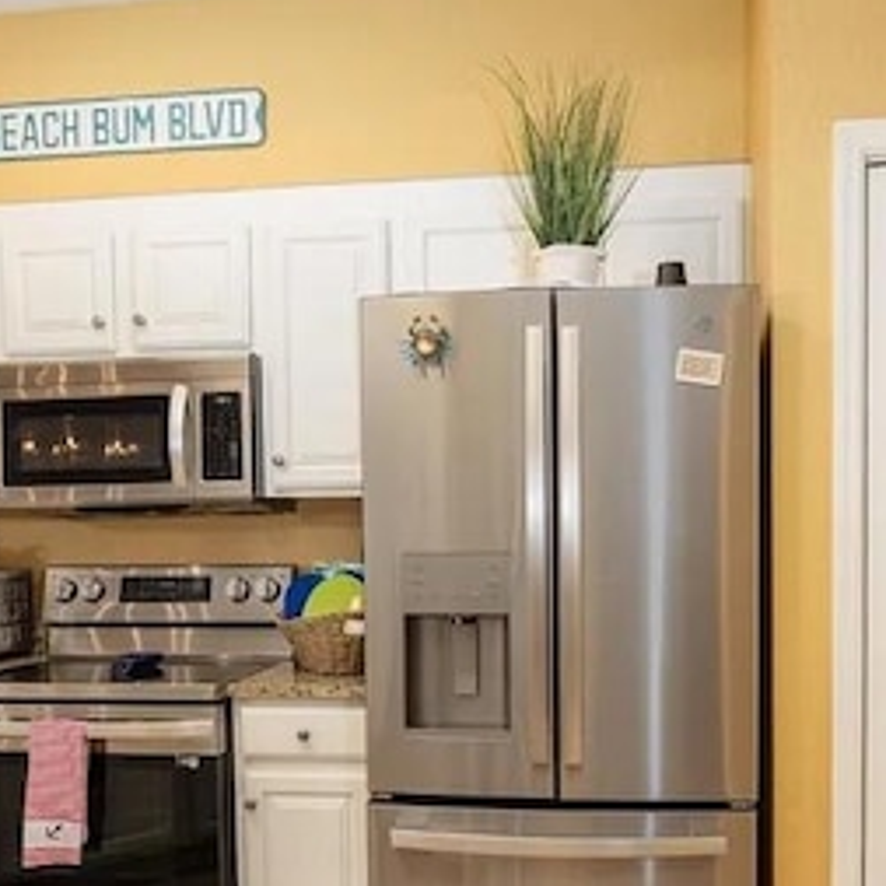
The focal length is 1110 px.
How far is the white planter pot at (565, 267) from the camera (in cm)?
240.4
